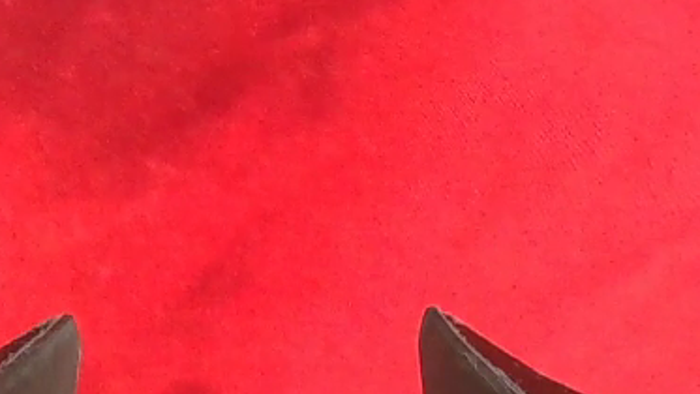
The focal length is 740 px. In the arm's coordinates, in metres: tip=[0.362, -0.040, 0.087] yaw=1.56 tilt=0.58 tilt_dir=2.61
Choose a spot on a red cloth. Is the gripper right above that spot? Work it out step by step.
Red cloth: at (228, 75)
Spot straight below the gripper: (165, 211)
Error right in the image ≈ 0.020 m
Error up in the image ≈ 0.038 m
Image right, in the arm's axes = (cos(yaw), sin(yaw)) = (cos(1.56), sin(1.56)) = (0.011, 1.000)
Image up, in the arm's axes = (-sin(yaw), cos(yaw)) = (-1.000, 0.011)
Move = error right × image right + error up × image up = 0.020 × (0.011, 1.000) + 0.038 × (-1.000, 0.011) = (-0.038, 0.020) m
New position = tip + move = (0.362, -0.040) + (-0.038, 0.020) = (0.324, -0.020) m
Distance to move = √((-0.038)² + 0.020²) = 0.043 m
Lined up (within 0.02 m)? 0.043 ≥ 0.02, so no
